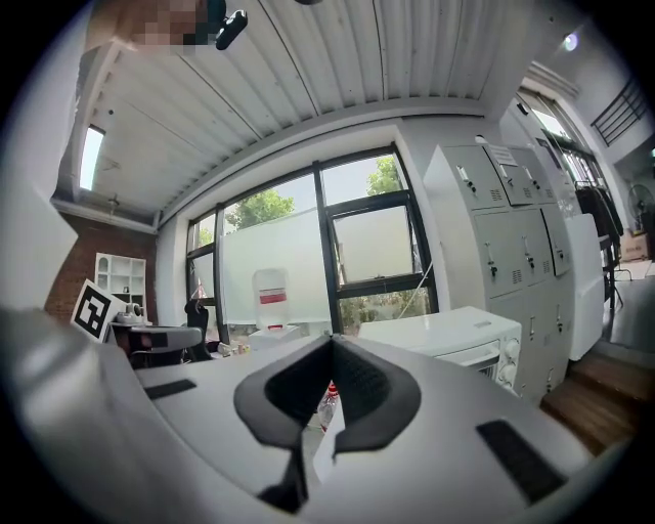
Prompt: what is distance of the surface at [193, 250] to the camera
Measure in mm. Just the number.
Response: 2189

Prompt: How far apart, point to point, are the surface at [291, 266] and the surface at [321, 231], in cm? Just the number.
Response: 50.5

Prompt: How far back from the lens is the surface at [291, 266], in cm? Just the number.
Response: 164.3

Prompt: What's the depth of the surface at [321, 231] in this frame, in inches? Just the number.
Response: 60.0

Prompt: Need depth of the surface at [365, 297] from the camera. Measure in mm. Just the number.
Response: 1458

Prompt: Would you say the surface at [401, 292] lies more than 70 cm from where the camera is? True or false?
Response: true

